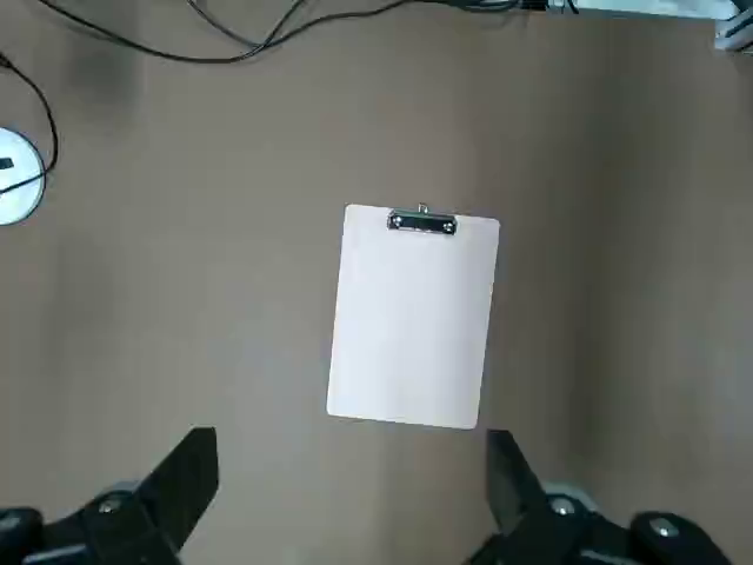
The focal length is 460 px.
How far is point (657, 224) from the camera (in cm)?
65.4
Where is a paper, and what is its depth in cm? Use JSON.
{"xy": [414, 288], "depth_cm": 66.5}
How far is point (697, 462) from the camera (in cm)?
67.0
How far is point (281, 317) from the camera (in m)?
0.67
